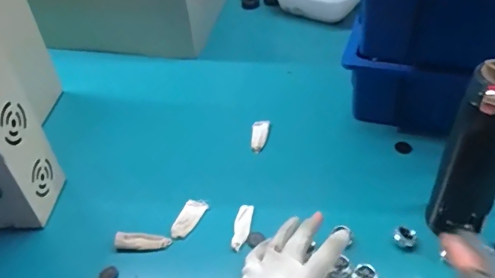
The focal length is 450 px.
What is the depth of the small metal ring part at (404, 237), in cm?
52.1
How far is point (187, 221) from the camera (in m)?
0.56
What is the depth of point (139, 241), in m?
0.53
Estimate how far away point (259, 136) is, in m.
0.67
